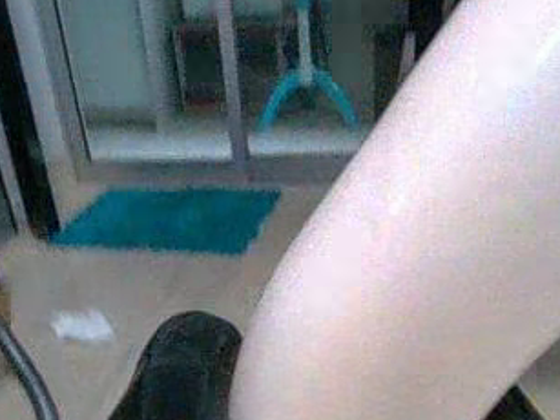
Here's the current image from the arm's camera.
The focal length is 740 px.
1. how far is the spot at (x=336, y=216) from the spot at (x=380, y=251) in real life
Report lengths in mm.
6 mm.
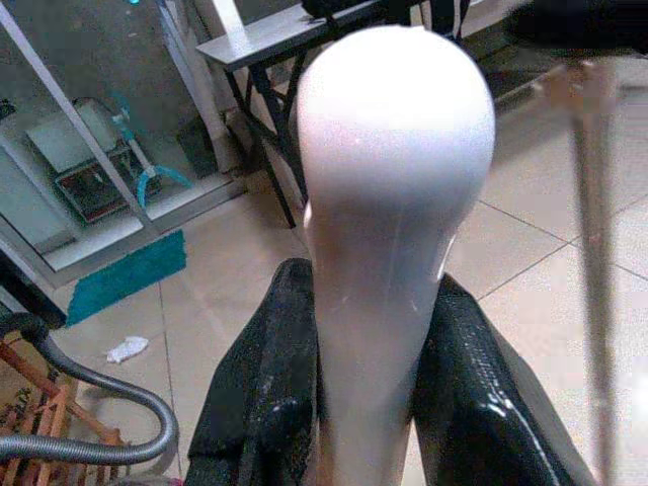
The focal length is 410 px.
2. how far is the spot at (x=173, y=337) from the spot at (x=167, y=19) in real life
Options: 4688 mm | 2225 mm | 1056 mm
1056 mm
